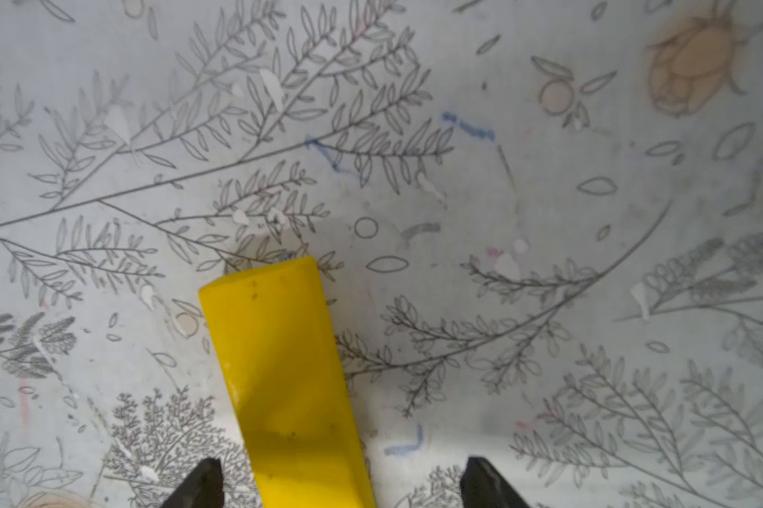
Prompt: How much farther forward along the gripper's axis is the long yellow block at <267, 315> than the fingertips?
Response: 0.6 in.

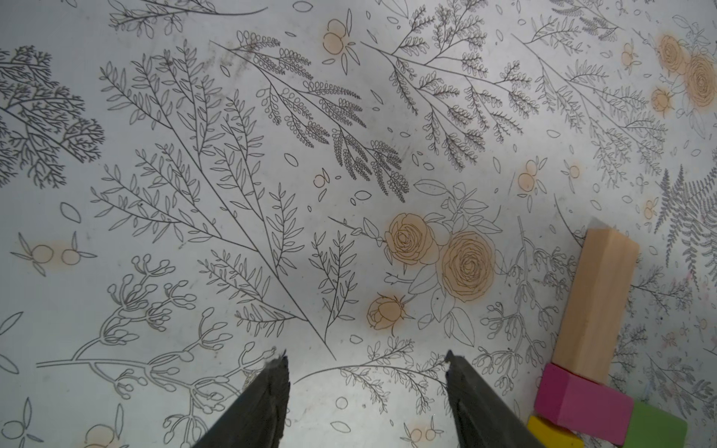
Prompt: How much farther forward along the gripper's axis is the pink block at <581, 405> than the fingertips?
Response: 1.0 in.

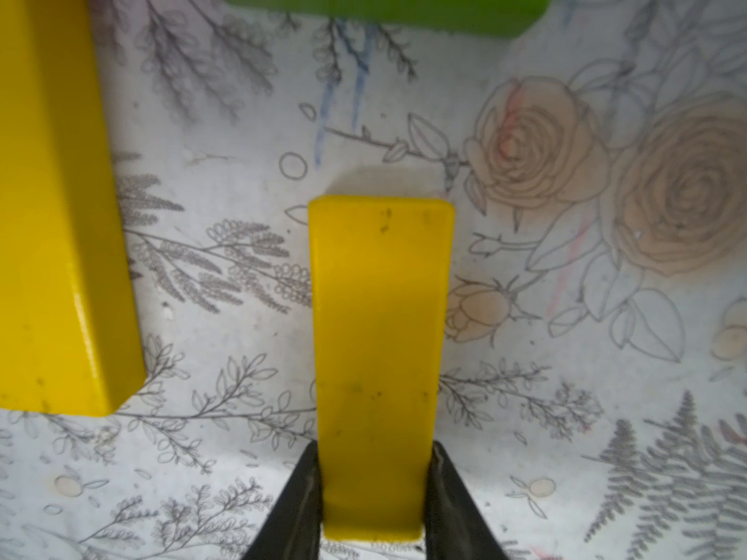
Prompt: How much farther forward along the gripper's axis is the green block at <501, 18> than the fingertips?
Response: 0.4 in.

